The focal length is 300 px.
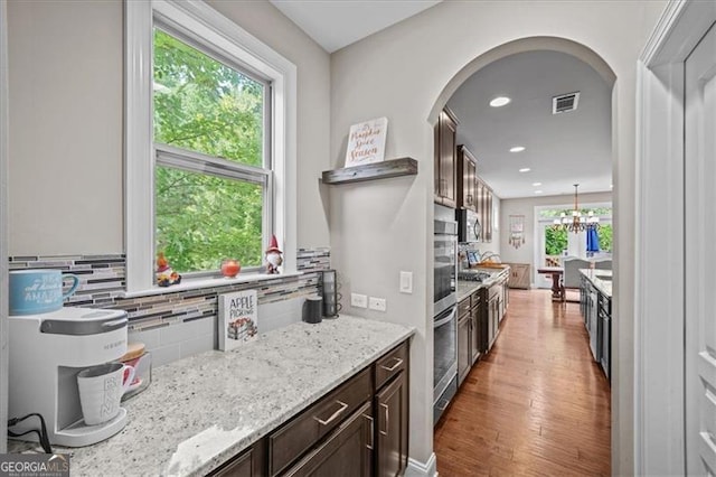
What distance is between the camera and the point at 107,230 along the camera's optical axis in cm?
110

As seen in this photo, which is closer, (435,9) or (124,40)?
(124,40)

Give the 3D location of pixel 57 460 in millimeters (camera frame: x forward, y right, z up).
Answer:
(679, -690, -510)

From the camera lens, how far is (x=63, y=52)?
1006 millimetres

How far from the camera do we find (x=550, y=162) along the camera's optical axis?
198 inches

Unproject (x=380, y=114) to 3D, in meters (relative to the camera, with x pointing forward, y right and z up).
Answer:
(1.91, 0.15, 0.80)

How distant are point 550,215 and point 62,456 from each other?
10.5 meters

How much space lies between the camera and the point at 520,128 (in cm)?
351

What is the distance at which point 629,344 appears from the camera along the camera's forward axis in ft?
3.95

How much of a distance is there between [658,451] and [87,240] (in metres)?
2.22

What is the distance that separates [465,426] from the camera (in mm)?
2303

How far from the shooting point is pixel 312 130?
79.5 inches

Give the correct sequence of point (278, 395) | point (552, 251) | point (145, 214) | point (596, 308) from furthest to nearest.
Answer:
point (552, 251)
point (596, 308)
point (145, 214)
point (278, 395)

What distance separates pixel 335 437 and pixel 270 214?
1233 mm

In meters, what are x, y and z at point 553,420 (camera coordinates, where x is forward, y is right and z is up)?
(2.36, 1.56, -1.45)

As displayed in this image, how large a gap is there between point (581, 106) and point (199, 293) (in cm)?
372

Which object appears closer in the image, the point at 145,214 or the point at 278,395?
the point at 278,395

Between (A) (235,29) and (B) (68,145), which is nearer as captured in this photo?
(B) (68,145)

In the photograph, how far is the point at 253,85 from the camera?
71.1 inches

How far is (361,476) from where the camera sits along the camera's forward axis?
133 cm

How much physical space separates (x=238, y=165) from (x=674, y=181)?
1.91 metres

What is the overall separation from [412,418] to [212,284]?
1.41 metres

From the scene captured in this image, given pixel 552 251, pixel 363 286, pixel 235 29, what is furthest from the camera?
pixel 552 251
